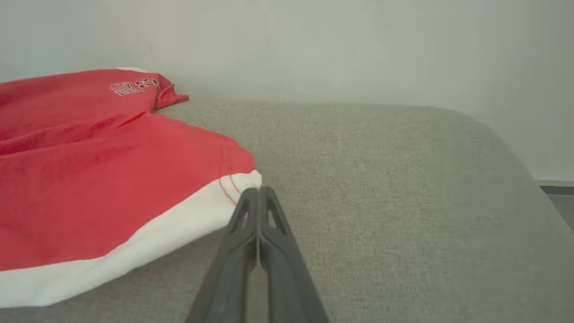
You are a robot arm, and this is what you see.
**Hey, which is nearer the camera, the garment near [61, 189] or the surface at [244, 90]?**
the garment near [61, 189]

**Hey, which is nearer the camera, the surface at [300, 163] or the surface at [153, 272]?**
the surface at [153, 272]

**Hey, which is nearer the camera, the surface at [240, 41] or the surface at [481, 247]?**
the surface at [481, 247]

